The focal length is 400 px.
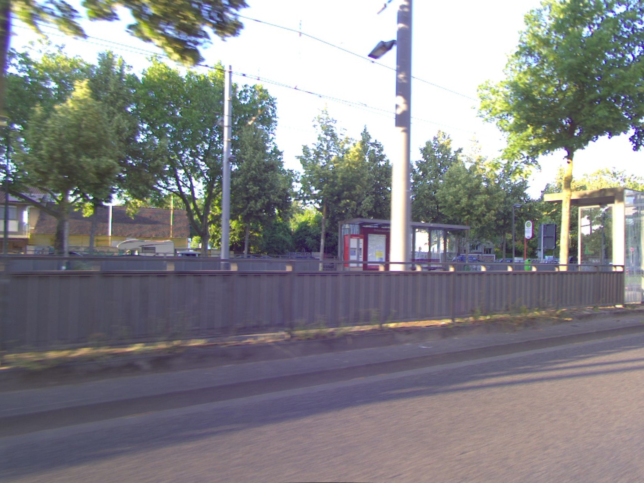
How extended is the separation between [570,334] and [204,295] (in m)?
6.08

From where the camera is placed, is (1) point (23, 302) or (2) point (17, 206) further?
(2) point (17, 206)

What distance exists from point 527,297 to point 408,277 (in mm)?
2944

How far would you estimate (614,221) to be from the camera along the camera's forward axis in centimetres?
909

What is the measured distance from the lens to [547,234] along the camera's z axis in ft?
148

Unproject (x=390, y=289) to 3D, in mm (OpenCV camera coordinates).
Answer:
(1003, 673, 5766)

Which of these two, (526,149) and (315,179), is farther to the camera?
(315,179)

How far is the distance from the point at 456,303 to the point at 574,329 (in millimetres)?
2442

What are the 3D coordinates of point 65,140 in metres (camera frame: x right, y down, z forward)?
(-8.89, -3.36, 13.96)

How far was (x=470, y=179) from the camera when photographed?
22215 millimetres

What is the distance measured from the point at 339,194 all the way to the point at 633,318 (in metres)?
12.0

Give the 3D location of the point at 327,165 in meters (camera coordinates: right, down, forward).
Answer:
(0.27, -3.25, 17.64)

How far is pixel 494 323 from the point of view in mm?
6610

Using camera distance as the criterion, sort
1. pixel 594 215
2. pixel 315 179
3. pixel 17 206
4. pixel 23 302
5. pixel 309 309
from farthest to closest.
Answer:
pixel 594 215 > pixel 17 206 > pixel 315 179 > pixel 309 309 > pixel 23 302

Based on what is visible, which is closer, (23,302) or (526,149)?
(23,302)

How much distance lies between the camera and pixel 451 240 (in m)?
68.0

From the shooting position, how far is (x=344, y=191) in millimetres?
17737

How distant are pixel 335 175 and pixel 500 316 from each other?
14.1 m

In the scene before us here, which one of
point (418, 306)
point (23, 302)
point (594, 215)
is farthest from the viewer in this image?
point (594, 215)

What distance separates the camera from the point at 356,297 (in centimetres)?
548

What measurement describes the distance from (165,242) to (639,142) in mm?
42319

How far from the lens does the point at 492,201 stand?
73.0ft

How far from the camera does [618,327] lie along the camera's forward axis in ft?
24.6
